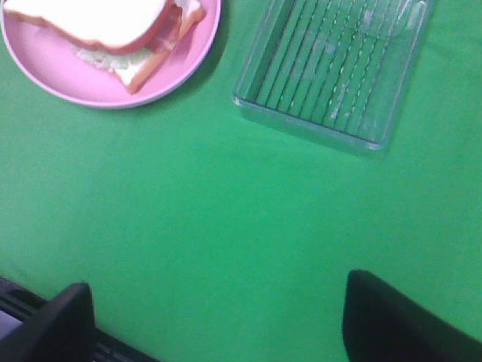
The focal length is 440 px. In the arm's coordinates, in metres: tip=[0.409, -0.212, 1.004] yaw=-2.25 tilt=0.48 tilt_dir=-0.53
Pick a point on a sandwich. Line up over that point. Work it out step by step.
Sandwich: at (126, 37)
Spot straight below the gripper: (226, 262)
Error right in the picture ~ -0.087 m
Error up in the picture ~ 0.192 m
Picture right, in the arm's axes = (cos(yaw), sin(yaw)) = (cos(-2.25), sin(-2.25)) = (-0.628, -0.778)
Picture up, in the arm's axes = (-sin(yaw), cos(yaw)) = (0.778, -0.628)
Move = error right * picture right + error up * picture up = -0.087 * (-0.628, -0.778) + 0.192 * (0.778, -0.628) = (0.204, -0.053) m
Goal = tip + move = (0.409, -0.212) + (0.204, -0.053) = (0.613, -0.265) m
Distance to move = sqrt(0.204**2 + (-0.053)**2) = 0.211 m
Lined up before the move (within 0.02 m)? 0.211 >= 0.02, so no
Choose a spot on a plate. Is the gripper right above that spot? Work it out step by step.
Plate: at (46, 57)
Spot straight below the gripper: (226, 262)
Error right in the picture ~ -0.173 m
Error up in the picture ~ 0.192 m
Picture right, in the arm's axes = (cos(yaw), sin(yaw)) = (cos(-2.25), sin(-2.25)) = (-0.628, -0.778)
Picture up, in the arm's axes = (-sin(yaw), cos(yaw)) = (0.778, -0.628)
Move = error right * picture right + error up * picture up = -0.173 * (-0.628, -0.778) + 0.192 * (0.778, -0.628) = (0.258, 0.014) m
Goal = tip + move = (0.409, -0.212) + (0.258, 0.014) = (0.667, -0.198) m
Distance to move = sqrt(0.258**2 + 0.014**2) = 0.258 m
Lined up (within 0.02 m)? 0.258 >= 0.02, so no
